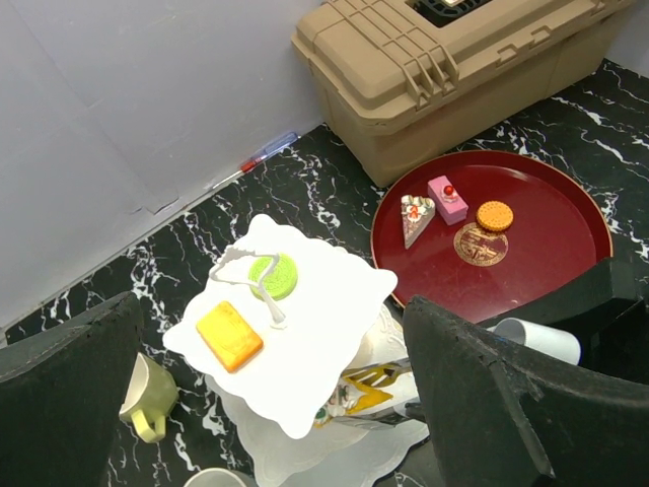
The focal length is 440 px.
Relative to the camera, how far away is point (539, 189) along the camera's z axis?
0.671 m

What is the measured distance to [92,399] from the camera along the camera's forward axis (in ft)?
0.341

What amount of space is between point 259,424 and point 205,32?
20.60 inches

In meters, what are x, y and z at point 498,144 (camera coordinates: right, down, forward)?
(0.273, -0.157, 0.727)

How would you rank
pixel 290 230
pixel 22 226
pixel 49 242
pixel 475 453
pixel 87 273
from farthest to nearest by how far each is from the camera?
pixel 87 273 > pixel 49 242 > pixel 22 226 > pixel 290 230 > pixel 475 453

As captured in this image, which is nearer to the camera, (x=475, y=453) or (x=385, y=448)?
(x=475, y=453)

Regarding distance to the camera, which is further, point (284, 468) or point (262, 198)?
point (262, 198)

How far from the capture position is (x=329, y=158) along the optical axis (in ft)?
2.531

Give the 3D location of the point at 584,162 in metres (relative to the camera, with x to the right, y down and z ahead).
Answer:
(0.381, -0.119, 0.686)

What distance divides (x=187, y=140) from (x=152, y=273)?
0.230m

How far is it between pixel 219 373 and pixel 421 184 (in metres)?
0.477

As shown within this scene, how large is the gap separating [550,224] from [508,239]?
0.198 ft

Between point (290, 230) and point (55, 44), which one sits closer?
point (290, 230)

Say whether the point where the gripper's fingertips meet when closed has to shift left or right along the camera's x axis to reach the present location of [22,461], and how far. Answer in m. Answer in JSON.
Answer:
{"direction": "left", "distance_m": 0.037}

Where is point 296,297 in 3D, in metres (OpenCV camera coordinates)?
(-0.024, 0.046, 0.371)

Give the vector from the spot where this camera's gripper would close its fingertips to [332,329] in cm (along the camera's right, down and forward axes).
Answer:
(2.3, 4.8, 19.8)

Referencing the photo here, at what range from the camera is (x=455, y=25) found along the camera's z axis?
559mm

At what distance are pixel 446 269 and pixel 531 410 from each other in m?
0.569

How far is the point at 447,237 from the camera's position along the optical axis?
25.78 inches

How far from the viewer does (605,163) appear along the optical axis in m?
0.680

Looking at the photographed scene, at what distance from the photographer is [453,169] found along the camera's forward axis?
71.0 cm

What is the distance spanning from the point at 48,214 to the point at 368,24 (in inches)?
21.69

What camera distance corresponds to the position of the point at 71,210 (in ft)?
2.182

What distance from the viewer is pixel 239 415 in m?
0.442

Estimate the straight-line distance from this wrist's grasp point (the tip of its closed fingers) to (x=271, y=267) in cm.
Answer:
17.4

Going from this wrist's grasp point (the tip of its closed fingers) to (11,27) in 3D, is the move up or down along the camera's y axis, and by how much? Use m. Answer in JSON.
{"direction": "up", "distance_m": 0.272}

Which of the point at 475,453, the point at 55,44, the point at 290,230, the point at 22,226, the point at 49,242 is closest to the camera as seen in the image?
the point at 475,453
